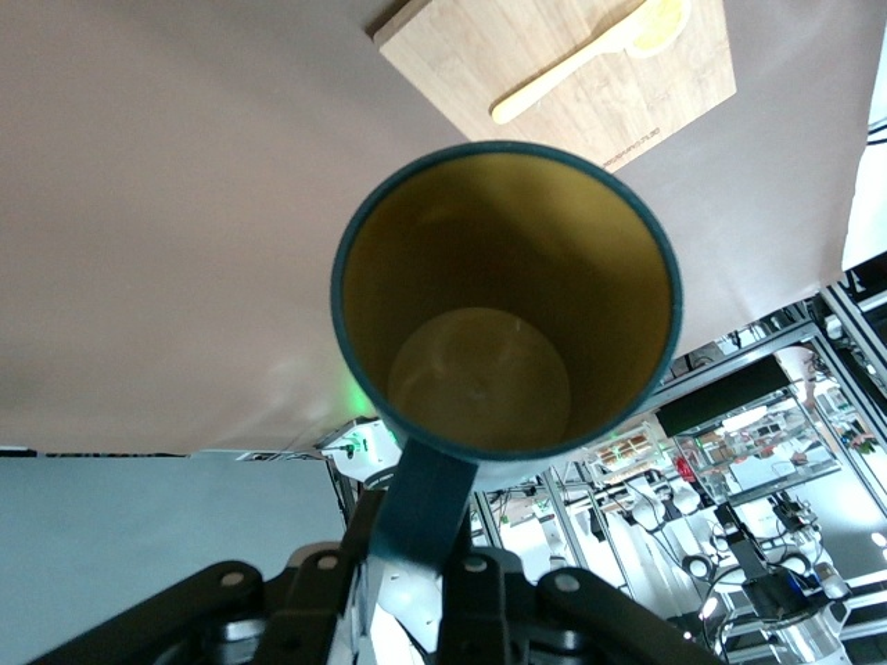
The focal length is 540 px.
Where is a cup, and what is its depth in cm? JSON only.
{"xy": [506, 280], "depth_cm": 17.1}
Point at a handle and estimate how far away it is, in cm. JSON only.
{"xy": [423, 506], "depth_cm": 11.8}
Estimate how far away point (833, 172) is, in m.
0.840
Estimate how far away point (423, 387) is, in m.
0.182
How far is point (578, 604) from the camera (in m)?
0.103
